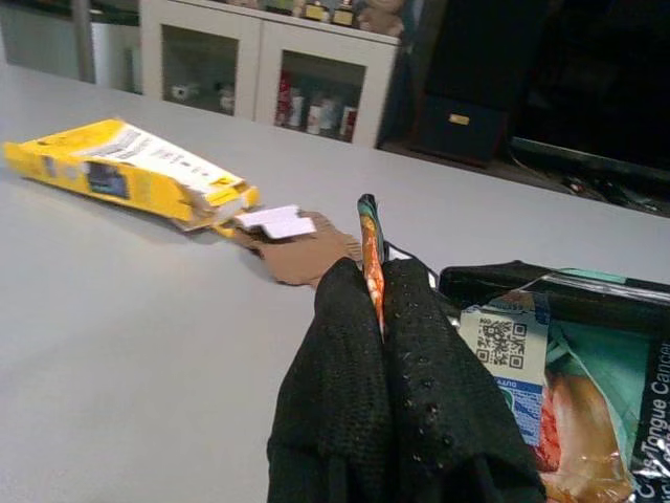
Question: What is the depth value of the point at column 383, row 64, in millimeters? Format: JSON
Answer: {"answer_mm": 1076}

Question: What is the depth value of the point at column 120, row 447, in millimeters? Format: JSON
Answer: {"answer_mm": 180}

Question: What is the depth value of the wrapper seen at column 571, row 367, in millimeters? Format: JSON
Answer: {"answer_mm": 100}

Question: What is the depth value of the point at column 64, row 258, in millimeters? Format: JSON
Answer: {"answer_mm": 292}

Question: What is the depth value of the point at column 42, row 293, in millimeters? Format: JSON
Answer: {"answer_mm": 257}

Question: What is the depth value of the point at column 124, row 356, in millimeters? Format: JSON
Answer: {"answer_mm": 224}

